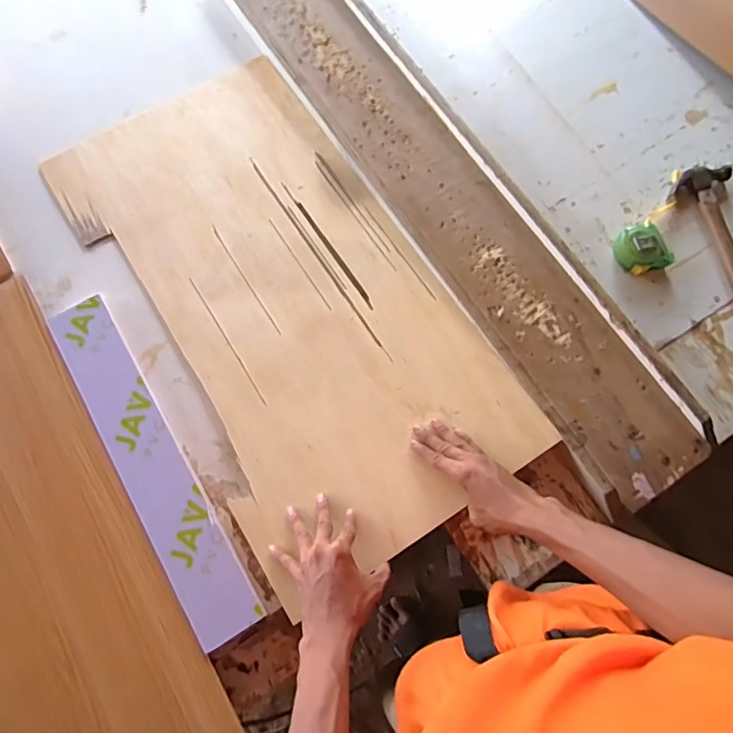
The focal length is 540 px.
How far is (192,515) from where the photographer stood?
693 mm

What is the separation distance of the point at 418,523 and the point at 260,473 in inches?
8.43

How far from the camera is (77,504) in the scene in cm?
69.8

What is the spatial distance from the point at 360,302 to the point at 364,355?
83 millimetres

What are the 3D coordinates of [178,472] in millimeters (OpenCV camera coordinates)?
(-244, 138, 709)

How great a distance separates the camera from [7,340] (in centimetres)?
76.8

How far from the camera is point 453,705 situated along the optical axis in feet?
1.31

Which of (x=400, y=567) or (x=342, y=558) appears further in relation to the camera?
(x=400, y=567)

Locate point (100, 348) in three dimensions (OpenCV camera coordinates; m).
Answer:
(-0.373, -0.025, 0.764)

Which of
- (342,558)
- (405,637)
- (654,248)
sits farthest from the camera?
(405,637)

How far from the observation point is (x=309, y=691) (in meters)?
0.51

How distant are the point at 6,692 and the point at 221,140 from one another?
2.666 ft

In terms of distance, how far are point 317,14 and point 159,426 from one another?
0.76 m

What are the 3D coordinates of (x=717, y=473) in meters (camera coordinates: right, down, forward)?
(1.010, 0.308, 1.555)

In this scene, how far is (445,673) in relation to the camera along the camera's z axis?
0.54 meters

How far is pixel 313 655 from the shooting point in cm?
53.7

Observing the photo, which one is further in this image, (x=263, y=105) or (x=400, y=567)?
(x=400, y=567)

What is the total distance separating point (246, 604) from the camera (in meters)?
0.66

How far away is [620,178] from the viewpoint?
876 millimetres

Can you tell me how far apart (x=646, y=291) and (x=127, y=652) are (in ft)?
2.80

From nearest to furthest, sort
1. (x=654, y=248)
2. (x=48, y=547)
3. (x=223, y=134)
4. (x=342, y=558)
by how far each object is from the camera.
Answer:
(x=342, y=558)
(x=48, y=547)
(x=654, y=248)
(x=223, y=134)

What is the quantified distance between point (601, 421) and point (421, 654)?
378 millimetres
